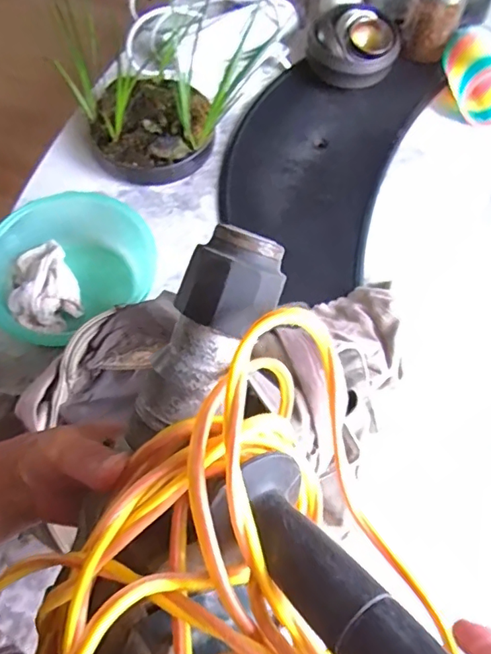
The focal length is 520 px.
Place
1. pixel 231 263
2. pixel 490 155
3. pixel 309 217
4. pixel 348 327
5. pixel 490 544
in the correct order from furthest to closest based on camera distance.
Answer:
1. pixel 490 544
2. pixel 490 155
3. pixel 309 217
4. pixel 348 327
5. pixel 231 263

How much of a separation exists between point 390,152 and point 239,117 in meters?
0.246

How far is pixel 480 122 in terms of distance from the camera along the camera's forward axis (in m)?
0.852

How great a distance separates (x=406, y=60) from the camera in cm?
92.3

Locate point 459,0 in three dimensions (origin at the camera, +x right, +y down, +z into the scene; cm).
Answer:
(32.5, -49.7, 82.3)

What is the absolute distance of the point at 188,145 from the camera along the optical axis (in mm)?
783

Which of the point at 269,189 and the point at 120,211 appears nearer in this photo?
the point at 120,211

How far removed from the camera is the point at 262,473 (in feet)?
0.815

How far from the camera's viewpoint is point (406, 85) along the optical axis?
89.4 cm

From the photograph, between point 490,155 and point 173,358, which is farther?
point 490,155

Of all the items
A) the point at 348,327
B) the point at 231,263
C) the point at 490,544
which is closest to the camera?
the point at 231,263

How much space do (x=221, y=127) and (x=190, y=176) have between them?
0.361 ft

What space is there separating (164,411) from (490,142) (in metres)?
0.783

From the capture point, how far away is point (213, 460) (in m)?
0.241

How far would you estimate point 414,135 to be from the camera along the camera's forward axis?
84.4 centimetres

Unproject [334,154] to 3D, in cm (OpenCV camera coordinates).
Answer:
(13.8, -27.2, 83.0)

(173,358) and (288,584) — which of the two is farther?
(173,358)

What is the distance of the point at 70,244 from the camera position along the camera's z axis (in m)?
0.707

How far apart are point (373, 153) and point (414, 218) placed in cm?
12.0

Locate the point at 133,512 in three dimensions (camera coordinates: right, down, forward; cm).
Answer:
(-5.2, 8.7, 23.5)

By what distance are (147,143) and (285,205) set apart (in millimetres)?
230

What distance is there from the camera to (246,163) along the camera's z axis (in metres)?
0.814

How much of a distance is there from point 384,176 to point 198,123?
11.52 inches
